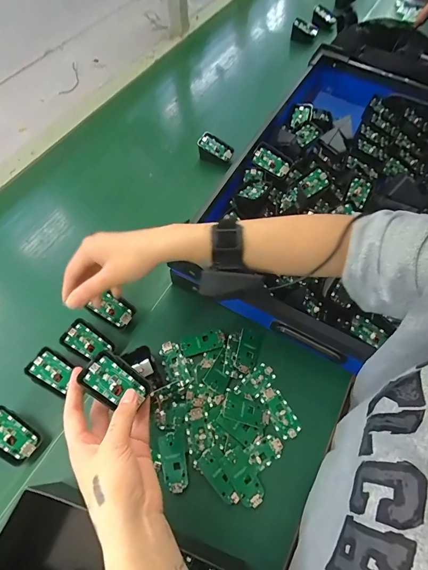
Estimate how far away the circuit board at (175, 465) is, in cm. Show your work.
Edges: (170, 431), (177, 494)
Real size ≈ 7.6 cm
Size in pixels = √((177 - 170)² + (494 - 431)²) = 63 px
Focal length ≈ 330 px
Depth = focal length × real size / size in pixels = 330 × 7.6 / 63 = 39.8 cm
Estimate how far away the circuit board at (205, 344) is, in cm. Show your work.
Edges: (180, 350), (225, 336)
Real size ≈ 6.6 cm
Size in pixels = √((225 - 180)² + (350 - 336)²) = 47 px
Depth = focal length × real size / size in pixels = 330 × 6.6 / 47 = 46.3 cm
